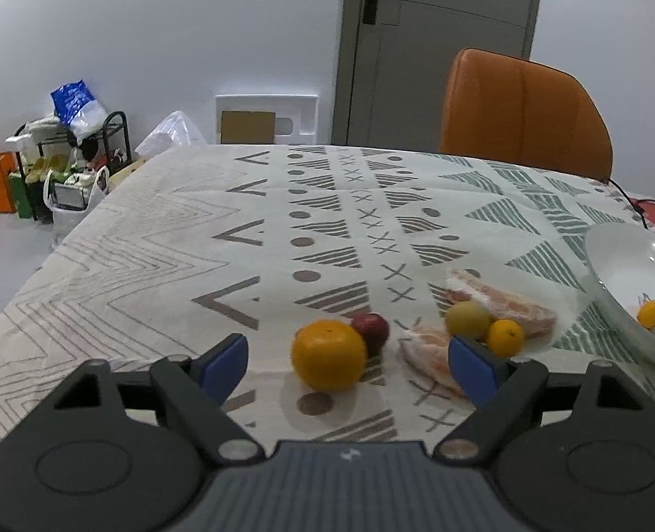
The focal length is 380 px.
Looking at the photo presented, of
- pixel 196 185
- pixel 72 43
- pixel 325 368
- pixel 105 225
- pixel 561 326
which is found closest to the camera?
pixel 325 368

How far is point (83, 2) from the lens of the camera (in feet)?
3.829

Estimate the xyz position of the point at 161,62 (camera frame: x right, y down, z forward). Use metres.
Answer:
(-0.769, -0.907, 1.410)

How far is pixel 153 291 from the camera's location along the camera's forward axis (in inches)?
9.49

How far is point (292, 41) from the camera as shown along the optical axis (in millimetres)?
1403

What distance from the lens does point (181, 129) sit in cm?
142.8

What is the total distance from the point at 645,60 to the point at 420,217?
1.151m

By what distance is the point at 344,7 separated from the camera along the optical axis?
1313 millimetres

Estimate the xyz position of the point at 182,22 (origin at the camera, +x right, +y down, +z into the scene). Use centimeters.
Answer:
(-65.4, -104.9, 131.2)

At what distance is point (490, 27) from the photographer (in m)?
1.339

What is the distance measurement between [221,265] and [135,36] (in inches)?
66.13

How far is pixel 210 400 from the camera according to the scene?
78 mm

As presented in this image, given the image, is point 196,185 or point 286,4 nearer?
point 196,185

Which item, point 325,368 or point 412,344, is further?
point 412,344

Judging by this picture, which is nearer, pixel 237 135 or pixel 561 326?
pixel 561 326

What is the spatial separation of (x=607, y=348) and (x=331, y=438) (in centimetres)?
20.8

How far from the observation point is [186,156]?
44.6 centimetres

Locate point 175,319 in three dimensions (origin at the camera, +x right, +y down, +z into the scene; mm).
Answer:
(-95, 34, 223)

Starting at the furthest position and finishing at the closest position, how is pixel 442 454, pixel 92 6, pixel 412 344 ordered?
pixel 92 6 → pixel 412 344 → pixel 442 454

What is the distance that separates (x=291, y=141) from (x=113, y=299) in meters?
1.535

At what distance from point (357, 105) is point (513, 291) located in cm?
151.0

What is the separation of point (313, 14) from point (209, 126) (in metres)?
0.690

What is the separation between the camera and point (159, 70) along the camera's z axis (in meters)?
1.434
